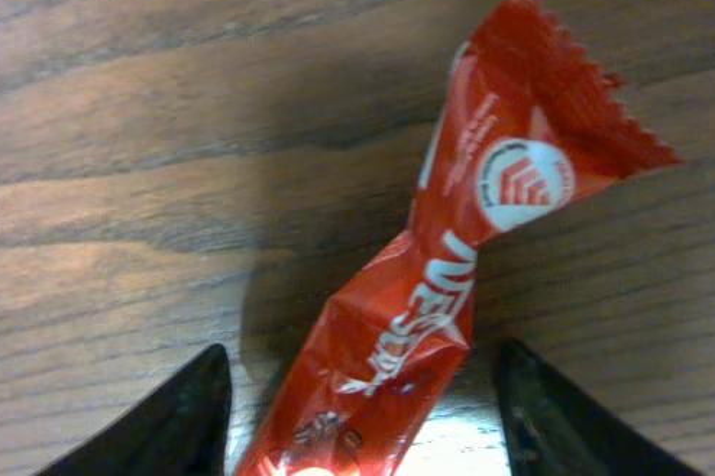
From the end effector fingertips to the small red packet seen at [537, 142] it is 6 cm.
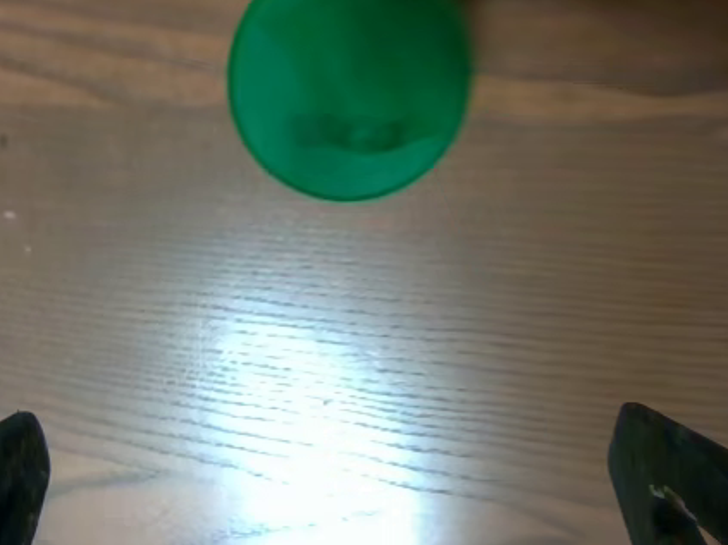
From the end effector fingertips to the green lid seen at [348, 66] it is 10 cm.
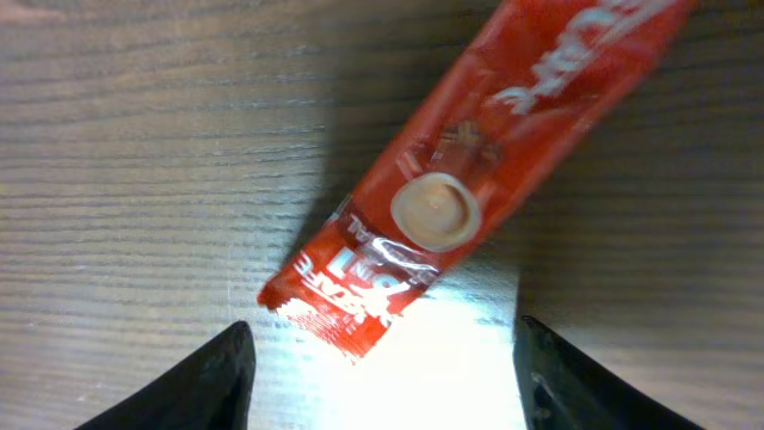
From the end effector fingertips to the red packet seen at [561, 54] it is 8 cm.
